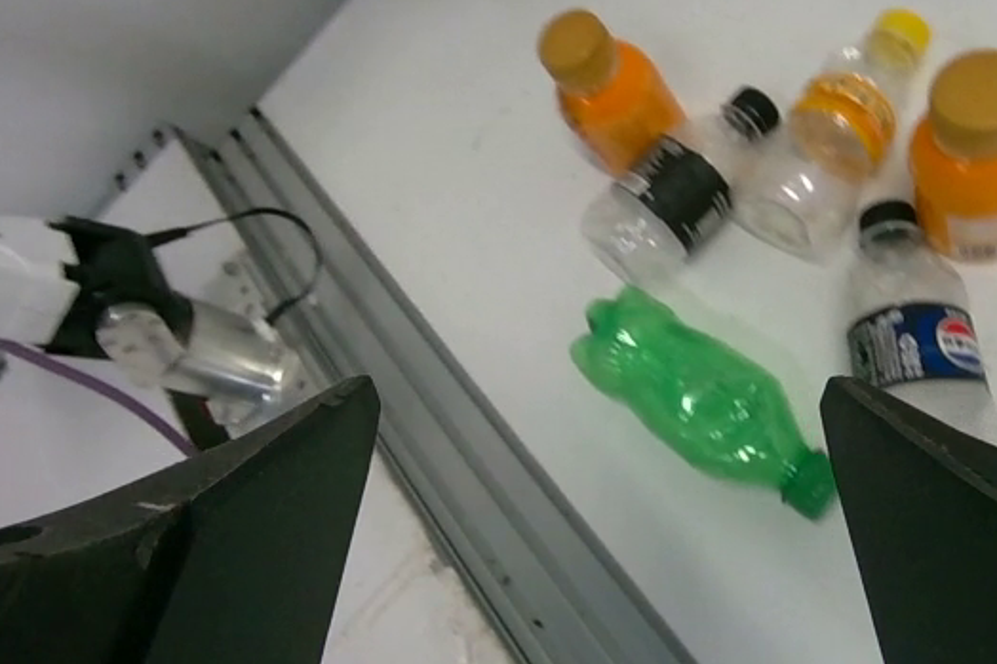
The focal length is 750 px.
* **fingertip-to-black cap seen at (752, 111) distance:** 12.7 inches
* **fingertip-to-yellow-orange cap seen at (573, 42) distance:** 11.5 inches
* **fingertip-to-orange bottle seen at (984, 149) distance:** 9.3 inches
